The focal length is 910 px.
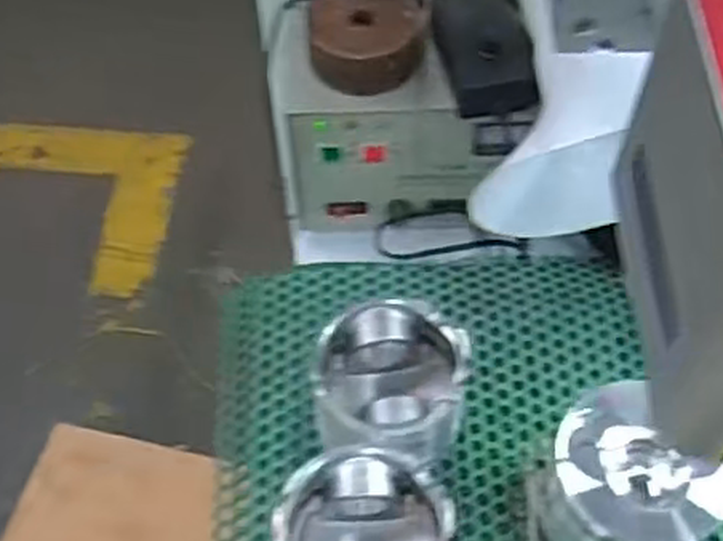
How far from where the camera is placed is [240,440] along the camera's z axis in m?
0.612

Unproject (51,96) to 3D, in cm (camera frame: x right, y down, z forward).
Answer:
(-74.6, -41.8, 218.6)

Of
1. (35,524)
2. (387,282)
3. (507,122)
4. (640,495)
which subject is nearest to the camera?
(640,495)

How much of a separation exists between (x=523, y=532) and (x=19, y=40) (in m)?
1.972

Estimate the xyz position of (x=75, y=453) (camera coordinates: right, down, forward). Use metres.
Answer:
(-0.420, 0.269, 1.350)

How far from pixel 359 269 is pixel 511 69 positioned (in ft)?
0.637

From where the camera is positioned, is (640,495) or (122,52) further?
(122,52)

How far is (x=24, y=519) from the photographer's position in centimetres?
133.1

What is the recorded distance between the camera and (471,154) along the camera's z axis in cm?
63.6

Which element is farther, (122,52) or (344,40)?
(122,52)

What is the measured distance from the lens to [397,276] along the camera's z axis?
0.668 m

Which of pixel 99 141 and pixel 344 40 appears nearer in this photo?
pixel 344 40

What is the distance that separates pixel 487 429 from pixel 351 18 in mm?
281

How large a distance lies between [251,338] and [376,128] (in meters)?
0.172

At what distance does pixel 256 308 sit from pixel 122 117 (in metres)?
1.692

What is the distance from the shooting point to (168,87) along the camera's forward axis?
2241 millimetres

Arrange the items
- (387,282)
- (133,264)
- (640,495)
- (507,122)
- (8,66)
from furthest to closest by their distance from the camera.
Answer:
(8,66), (133,264), (387,282), (507,122), (640,495)

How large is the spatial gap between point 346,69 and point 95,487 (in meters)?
0.963

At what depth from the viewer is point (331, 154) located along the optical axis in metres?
0.625

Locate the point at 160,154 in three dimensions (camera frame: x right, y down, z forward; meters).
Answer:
(-0.388, -0.224, 1.754)

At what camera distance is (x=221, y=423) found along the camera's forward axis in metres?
0.624

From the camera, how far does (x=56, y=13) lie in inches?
87.16

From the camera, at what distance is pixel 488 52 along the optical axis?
1.854 ft
